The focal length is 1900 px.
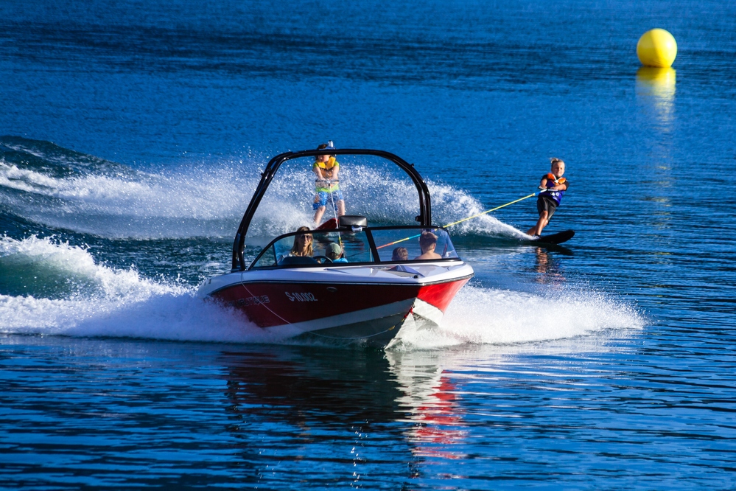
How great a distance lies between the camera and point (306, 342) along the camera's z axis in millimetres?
20625

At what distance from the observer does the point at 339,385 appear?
57.6ft

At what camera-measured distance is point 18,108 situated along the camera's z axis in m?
63.7

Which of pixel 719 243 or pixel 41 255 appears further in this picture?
pixel 719 243

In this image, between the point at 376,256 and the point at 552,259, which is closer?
the point at 376,256

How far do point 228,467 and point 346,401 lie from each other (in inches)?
130

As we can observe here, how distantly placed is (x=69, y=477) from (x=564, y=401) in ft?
17.7

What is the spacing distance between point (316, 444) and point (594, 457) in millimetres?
2075

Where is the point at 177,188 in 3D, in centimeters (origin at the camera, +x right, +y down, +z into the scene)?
(-404, -121, 4044)

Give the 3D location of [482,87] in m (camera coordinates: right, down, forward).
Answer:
(4.57, -6.33, 76.25)

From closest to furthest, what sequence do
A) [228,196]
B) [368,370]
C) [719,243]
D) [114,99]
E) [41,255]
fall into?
[368,370], [41,255], [719,243], [228,196], [114,99]

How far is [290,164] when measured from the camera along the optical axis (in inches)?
1831

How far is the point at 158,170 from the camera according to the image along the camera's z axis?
45.8 meters

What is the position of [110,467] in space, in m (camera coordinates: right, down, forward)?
(-1.76, 1.52, 13.05)

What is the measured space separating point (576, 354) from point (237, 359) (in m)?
3.54

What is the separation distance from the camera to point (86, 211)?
36.2m

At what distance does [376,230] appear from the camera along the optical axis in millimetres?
20141

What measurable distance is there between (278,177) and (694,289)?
53.9 feet

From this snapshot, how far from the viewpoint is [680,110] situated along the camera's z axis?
68.6m

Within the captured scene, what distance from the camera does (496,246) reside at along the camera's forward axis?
3347 centimetres

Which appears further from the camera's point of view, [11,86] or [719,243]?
[11,86]

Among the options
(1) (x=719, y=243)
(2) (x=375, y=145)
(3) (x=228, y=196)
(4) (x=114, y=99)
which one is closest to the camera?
(1) (x=719, y=243)

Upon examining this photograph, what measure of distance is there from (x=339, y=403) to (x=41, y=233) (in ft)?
53.8
